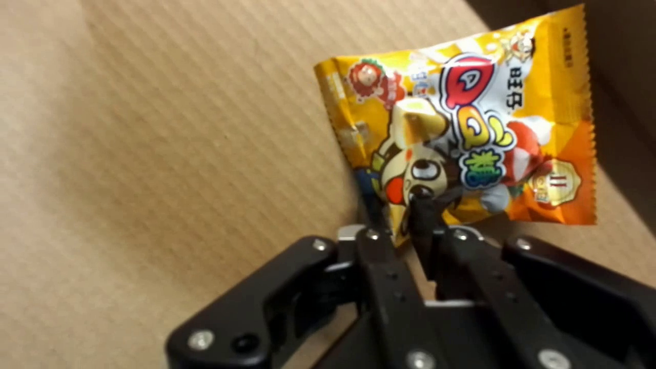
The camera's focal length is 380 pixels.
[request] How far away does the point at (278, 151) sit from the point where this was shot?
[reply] 6.7 inches from the camera.
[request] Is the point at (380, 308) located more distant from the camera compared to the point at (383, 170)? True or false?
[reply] false
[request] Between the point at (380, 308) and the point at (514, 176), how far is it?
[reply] approx 3.8 inches
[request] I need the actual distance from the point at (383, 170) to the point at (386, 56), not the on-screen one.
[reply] Close to 1.8 inches.
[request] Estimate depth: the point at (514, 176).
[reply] The camera is 5.9 inches from the point at (514, 176).
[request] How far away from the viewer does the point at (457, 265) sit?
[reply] Estimated at 4.6 inches.
